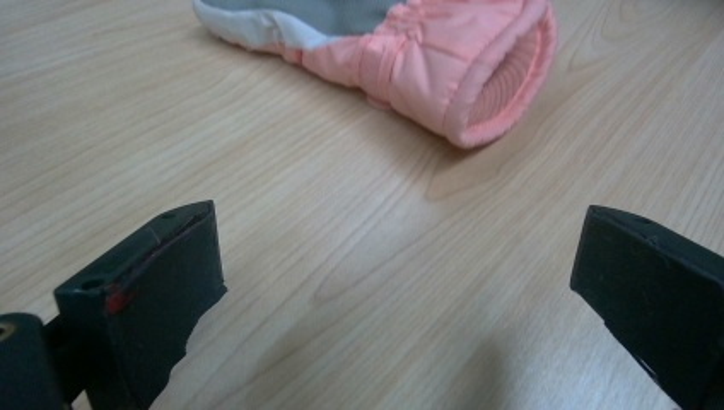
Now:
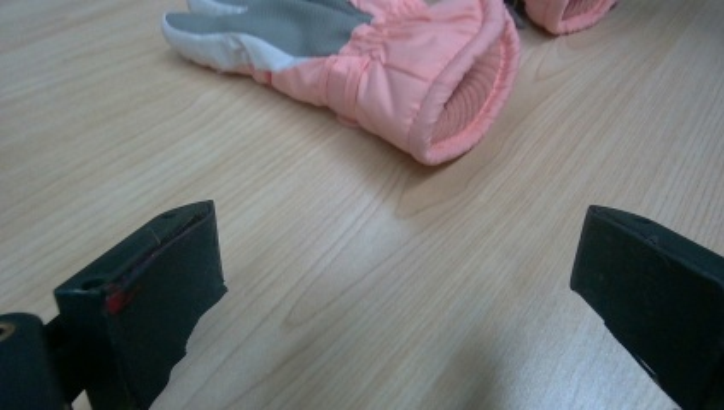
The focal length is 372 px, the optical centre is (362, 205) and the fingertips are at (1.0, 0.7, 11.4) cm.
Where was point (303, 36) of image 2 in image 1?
[337, 14]
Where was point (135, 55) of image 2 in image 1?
[165, 31]
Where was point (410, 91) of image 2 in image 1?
[448, 70]
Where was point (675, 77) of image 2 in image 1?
[716, 71]
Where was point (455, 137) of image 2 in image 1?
[488, 121]
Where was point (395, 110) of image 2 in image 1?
[431, 90]
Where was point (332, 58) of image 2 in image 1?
[366, 37]
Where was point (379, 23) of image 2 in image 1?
[415, 3]
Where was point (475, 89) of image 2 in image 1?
[510, 74]
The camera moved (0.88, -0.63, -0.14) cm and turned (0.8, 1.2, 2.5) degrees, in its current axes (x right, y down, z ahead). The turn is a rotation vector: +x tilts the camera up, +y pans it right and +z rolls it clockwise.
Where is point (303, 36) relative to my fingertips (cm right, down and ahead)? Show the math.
Same point in image 1: (337, 14)
Lens distortion: small
With the camera's turn undone = (337, 14) rotated by (-0.8, -1.2, -2.5) degrees = (321, 22)
Shift in x = 321 - 303 = 18 px
Pixels from centre = 321 - 362 = -41 px
Depth = (focal length · move right - pixels from centre · move ahead) / shift = (372 · 0.88 - (-41) · (-0.14)) / 18 = (327.36 - 5.74) / 18 = 321.62 / 18 = 17.9 cm
Right of the camera = (x - centre x) · depth / focal length = (303 - 362) · 17.9 / 372 = -2.8 cm
Down from the camera = (y - centre y) · depth / focal length = (36 - 205) · 17.9 / 372 = -8.1 cm
From the fingertips = (right, down, depth) - fingertips = (-2.8, -8.1, 17.9) - (1.0, 0.7, 11.4) = (-3.8, -8.8, 6.5) cm
Would the fingertips close on that exact spot? no
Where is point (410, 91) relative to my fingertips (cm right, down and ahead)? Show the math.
Same point in image 1: (448, 70)
Lens distortion: small
With the camera's turn undone = (448, 70) rotated by (-0.8, -1.2, -2.5) degrees = (434, 73)
Shift in x = 434 - 410 = 24 px
Pixels from centre = 434 - 362 = 72 px
Depth = (focal length · move right - pixels from centre · move ahead) / shift = (372 · 0.88 - 72 · (-0.14)) / 24 = (327.36 - (-10.08)) / 24 = 337.44 / 24 = 14.1 cm
Right of the camera = (x - centre x) · depth / focal length = (410 - 362) · 14.1 / 372 = 1.8 cm
Down from the camera = (y - centre y) · depth / focal length = (91 - 205) · 14.1 / 372 = -4.3 cm
From the fingertips = (right, down, depth) - fingertips = (1.8, -4.3, 14.1) - (1.0, 0.7, 11.4) = (0.8, -5.0, 2.7) cm
Would the fingertips close on that exact spot? no
